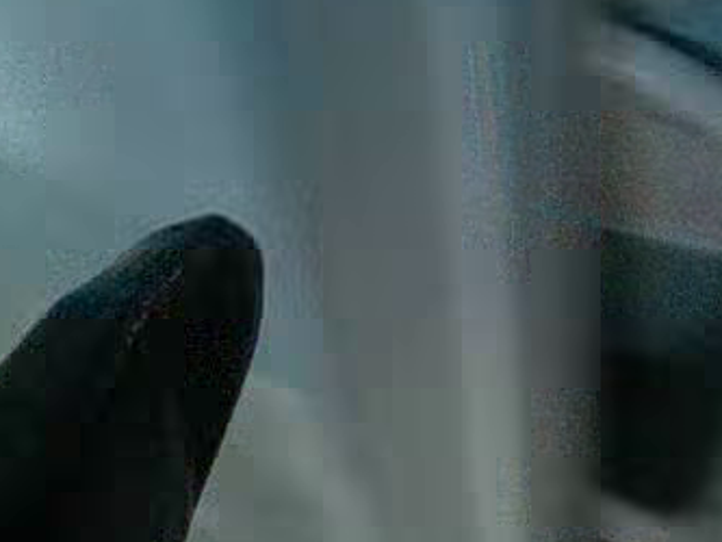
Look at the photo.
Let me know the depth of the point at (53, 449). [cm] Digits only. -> 6.7
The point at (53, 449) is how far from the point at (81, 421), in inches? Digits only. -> 0.1
